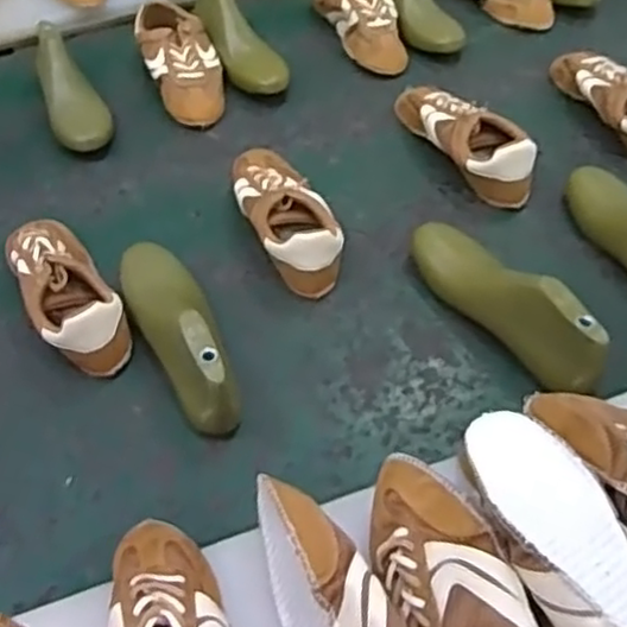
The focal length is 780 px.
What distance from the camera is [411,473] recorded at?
0.594 metres

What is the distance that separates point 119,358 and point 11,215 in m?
0.279

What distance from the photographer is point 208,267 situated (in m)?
0.858

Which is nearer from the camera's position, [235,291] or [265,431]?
[265,431]

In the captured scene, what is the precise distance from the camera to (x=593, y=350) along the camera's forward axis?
730 mm

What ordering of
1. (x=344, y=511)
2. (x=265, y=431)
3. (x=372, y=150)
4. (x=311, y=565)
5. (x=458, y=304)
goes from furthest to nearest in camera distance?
(x=372, y=150), (x=458, y=304), (x=265, y=431), (x=344, y=511), (x=311, y=565)

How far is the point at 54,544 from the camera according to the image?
0.637 metres

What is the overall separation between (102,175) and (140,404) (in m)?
0.350

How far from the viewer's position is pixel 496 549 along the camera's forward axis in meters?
0.540

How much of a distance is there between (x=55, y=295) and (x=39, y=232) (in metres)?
0.097

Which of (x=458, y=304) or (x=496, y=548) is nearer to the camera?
(x=496, y=548)

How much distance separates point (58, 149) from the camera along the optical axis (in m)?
0.977

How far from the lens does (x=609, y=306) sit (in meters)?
0.868

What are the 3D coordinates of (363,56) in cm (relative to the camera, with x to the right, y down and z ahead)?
(6.6, -36.2, 112.0)

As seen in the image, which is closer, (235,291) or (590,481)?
(590,481)

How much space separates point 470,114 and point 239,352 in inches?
16.03

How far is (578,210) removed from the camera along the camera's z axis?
3.048ft

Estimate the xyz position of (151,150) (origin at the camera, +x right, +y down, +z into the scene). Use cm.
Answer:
(-21.1, -21.1, 98.7)

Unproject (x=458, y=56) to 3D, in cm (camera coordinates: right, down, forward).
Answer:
(20.1, -36.7, 115.8)

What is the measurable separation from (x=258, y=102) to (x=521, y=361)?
0.509m

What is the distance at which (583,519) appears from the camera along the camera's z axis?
54.9cm

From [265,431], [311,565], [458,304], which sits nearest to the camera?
[311,565]

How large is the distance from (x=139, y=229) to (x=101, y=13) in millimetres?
436
